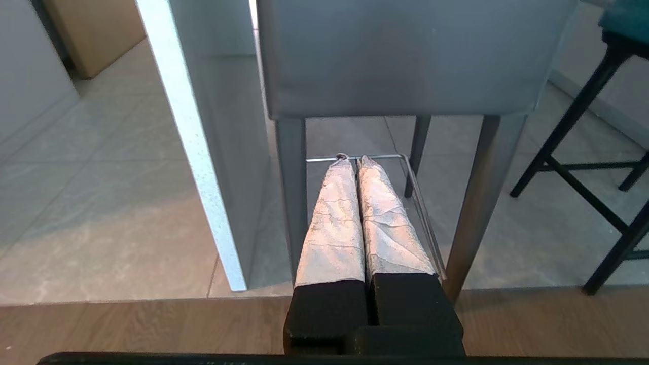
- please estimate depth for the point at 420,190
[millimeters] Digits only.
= 1168
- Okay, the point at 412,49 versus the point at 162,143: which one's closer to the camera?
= point at 412,49
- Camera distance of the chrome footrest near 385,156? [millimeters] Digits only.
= 1292
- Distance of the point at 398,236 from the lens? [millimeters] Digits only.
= 94
